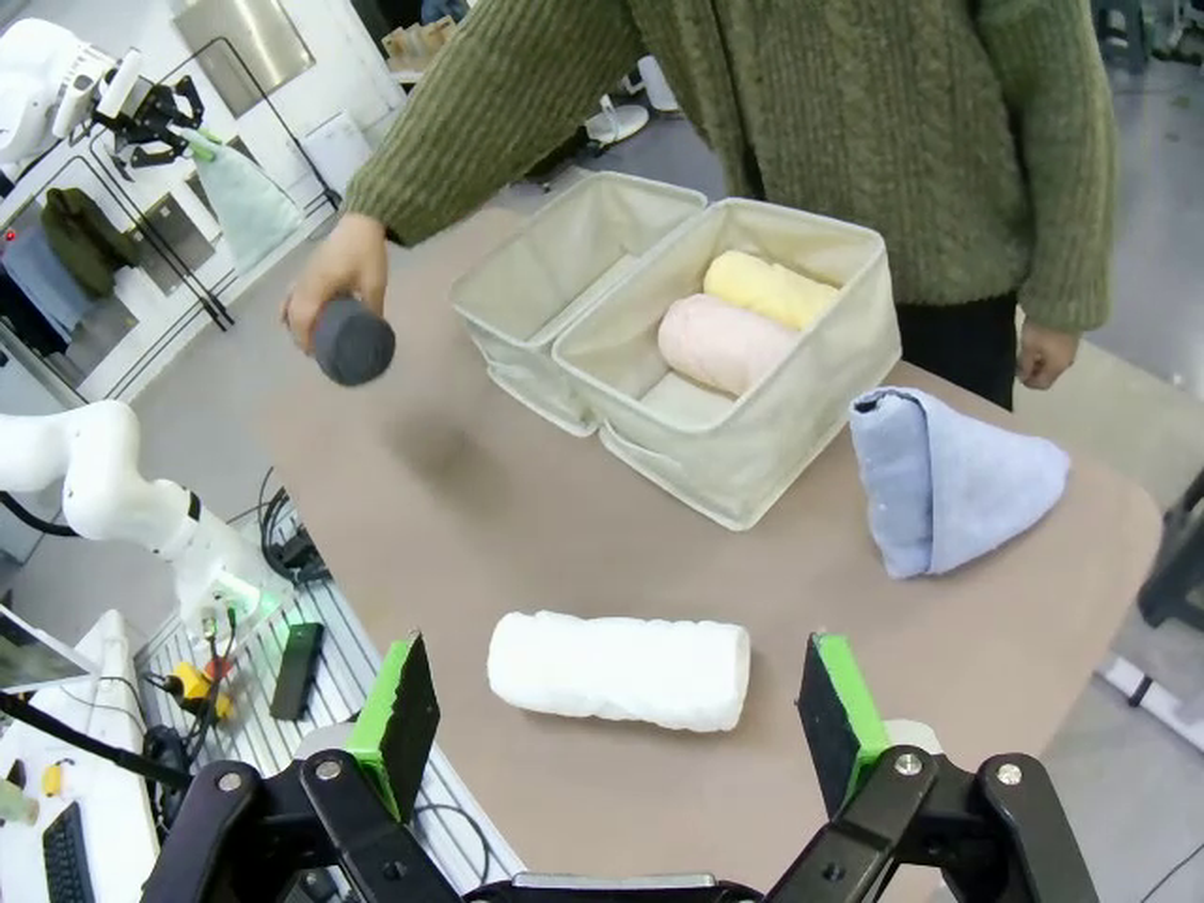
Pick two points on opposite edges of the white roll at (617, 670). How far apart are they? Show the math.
True span ≈ 8.2 cm
Edge pixels: (615, 720), (621, 617)
Span in pixels = √((621 − 615)² + (720 − 617)²) = 103 px
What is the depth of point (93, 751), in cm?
52.3
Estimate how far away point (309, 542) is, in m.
1.017
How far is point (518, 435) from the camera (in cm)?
80.1
